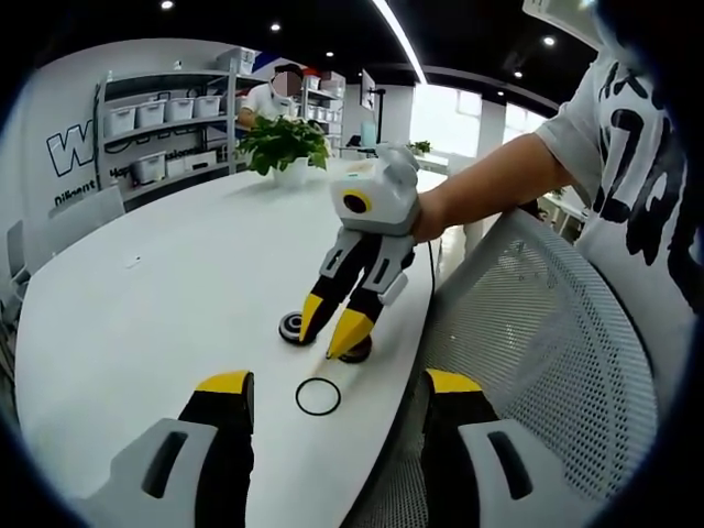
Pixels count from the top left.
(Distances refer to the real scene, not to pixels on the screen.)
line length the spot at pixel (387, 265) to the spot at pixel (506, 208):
20.3cm
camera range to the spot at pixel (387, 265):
20.6cm
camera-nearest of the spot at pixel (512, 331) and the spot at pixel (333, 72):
the spot at pixel (512, 331)
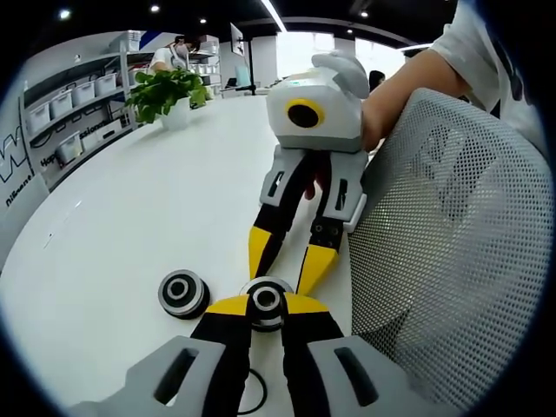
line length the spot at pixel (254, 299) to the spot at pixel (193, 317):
5.7cm
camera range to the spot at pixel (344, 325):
11.7cm
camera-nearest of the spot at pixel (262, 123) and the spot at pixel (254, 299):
the spot at pixel (254, 299)
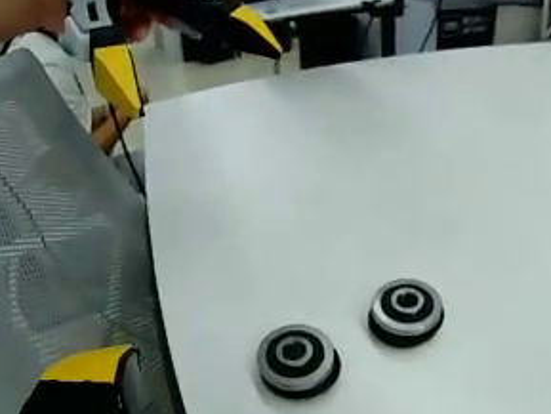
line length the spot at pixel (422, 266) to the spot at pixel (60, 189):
27.1cm
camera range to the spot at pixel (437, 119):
46.7cm
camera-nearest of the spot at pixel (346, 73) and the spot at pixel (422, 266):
the spot at pixel (422, 266)
